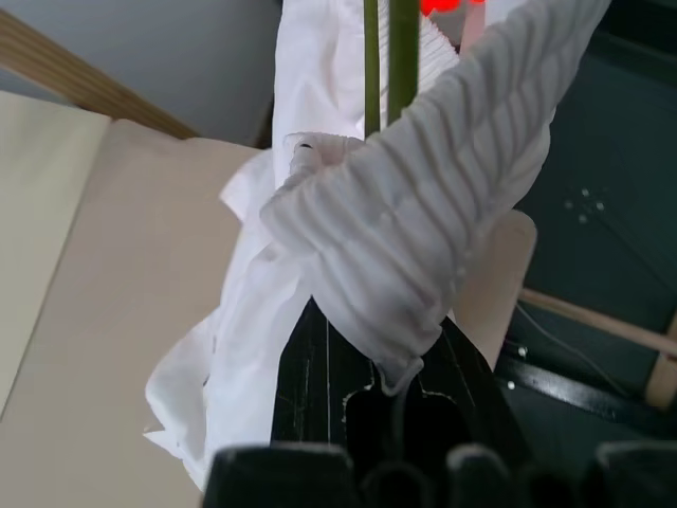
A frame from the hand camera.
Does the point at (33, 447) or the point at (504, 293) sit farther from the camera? The point at (33, 447).
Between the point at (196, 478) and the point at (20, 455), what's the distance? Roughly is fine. 254 millimeters.
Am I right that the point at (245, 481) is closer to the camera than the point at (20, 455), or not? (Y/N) Y.
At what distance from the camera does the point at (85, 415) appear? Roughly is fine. 383 millimeters.
